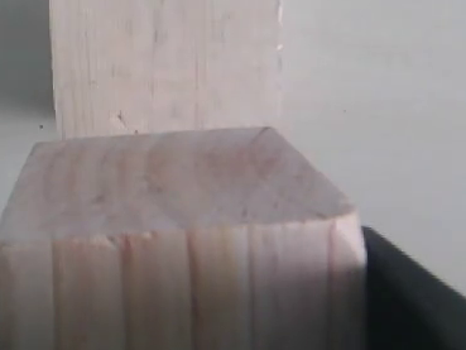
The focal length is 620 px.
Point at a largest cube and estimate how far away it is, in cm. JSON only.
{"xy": [167, 39], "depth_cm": 21.1}
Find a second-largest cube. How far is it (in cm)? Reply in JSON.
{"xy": [179, 295], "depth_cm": 9.5}
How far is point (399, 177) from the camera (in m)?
0.297
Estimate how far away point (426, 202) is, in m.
0.298
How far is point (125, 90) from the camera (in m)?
0.216
